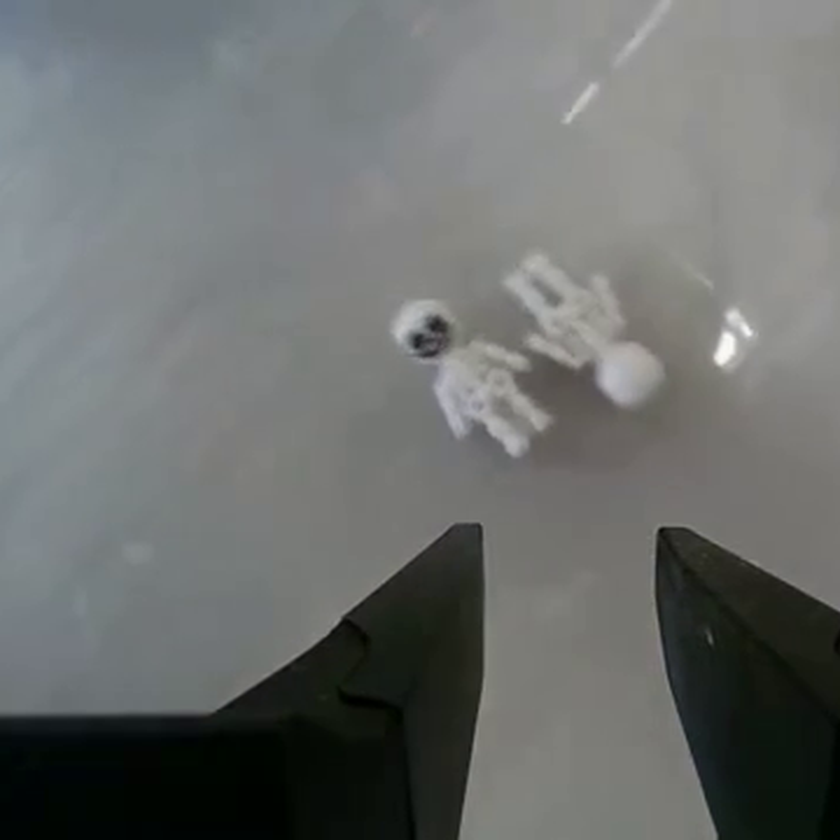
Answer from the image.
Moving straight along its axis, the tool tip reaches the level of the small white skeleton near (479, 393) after 2 in.
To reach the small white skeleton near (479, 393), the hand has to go left.
